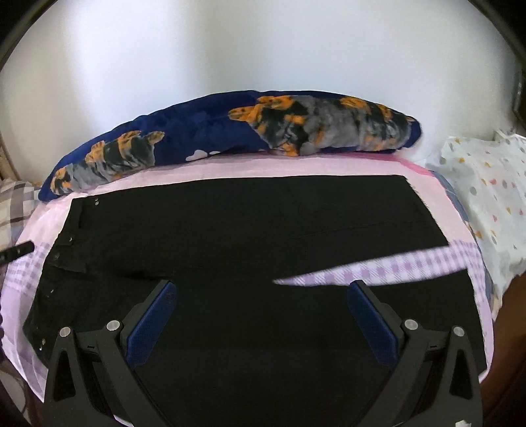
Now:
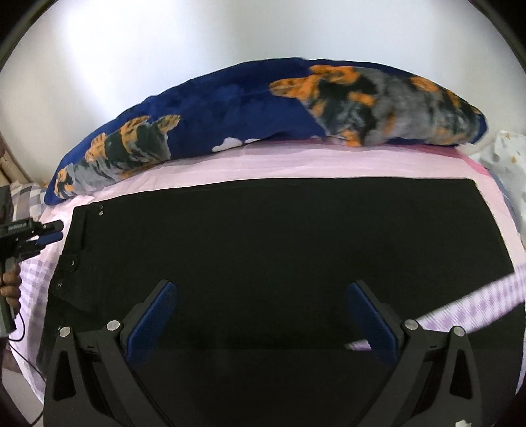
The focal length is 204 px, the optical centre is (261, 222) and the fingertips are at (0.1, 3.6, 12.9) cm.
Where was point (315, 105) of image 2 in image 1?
[259, 126]
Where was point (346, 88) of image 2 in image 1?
[282, 112]
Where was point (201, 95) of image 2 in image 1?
[180, 118]
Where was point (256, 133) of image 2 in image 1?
[218, 147]
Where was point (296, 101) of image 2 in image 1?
[245, 123]
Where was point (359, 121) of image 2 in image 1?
[293, 136]
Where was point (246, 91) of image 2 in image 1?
[211, 116]
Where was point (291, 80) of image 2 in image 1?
[243, 108]
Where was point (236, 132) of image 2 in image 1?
[203, 146]
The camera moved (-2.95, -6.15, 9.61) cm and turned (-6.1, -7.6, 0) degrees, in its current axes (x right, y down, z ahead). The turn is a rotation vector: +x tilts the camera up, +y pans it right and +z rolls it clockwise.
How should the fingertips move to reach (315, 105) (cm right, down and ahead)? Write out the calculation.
Same point in image 1: (259, 126)
Lens distortion: too large to triangulate
Depth by eye ≈ 22.6 cm
Right of the camera ≈ 7.0 cm
Down from the camera ≈ -15.2 cm
Offset = (right, down, depth) - fingertips = (7.0, -15.2, 22.6) - (0.1, 3.6, 12.9) = (6.9, -18.8, 9.7) cm
Between the fingers? no
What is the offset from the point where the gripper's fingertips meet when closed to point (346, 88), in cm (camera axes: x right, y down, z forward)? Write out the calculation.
Same point in image 1: (282, 112)
Lens distortion: too large to triangulate
Depth by eye ≈ 20.6 cm
Right of the camera ≈ 11.1 cm
Down from the camera ≈ -17.6 cm
Offset = (right, down, depth) - fingertips = (11.1, -17.6, 20.6) - (0.1, 3.6, 12.9) = (11.0, -21.2, 7.7) cm
Between the fingers? no
